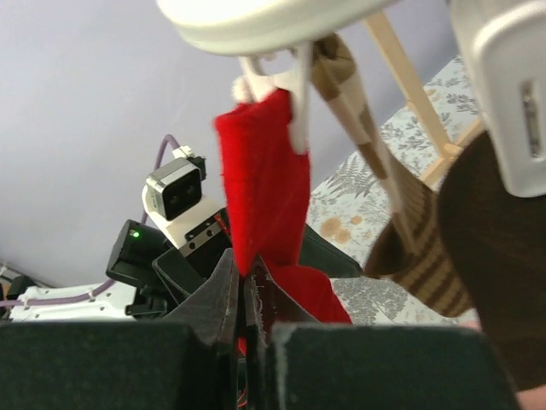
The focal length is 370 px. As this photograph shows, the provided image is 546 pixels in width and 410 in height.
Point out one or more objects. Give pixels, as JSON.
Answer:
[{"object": "white hanger", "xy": [264, 21]}]

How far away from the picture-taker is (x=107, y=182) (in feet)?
2.313

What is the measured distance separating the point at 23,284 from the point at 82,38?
398 millimetres

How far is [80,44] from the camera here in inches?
22.78

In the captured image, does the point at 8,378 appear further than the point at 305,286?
No

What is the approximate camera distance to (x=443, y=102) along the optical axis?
722 mm

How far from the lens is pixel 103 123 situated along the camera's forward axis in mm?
650

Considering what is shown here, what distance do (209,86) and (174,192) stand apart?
437 mm

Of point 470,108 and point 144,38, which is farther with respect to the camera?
point 470,108

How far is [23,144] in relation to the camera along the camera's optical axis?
619 millimetres

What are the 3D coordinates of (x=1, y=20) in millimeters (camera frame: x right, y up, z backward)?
(-412, 279, -526)

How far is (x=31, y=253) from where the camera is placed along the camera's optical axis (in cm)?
72.1

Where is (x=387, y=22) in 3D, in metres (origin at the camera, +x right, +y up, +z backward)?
(0.143, 0.228, -0.474)

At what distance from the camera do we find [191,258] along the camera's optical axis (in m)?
0.318

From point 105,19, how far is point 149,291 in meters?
0.455

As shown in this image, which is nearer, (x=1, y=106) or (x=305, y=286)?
(x=305, y=286)

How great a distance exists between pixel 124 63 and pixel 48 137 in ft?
0.631

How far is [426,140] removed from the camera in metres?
0.699
